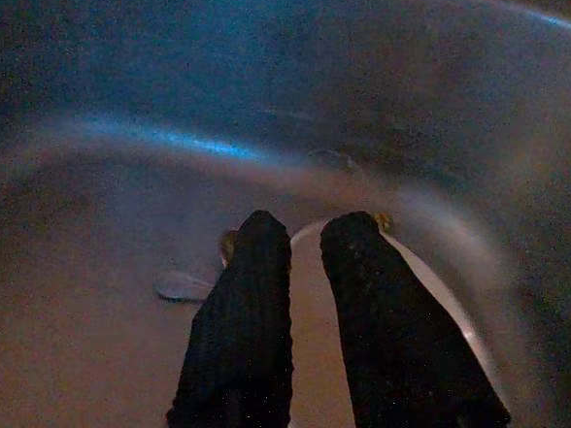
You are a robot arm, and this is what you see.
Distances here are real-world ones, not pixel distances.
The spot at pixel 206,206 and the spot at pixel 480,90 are 22.5 cm apart.
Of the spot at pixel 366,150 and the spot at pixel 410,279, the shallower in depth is the spot at pixel 410,279.
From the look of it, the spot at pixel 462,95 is 28.1 cm from the camera.
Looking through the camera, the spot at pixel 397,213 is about 34.7 cm away.
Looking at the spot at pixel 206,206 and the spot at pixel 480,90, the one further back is the spot at pixel 206,206.
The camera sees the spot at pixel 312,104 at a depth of 31.3 cm.
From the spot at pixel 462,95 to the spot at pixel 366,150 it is 8.5 cm.
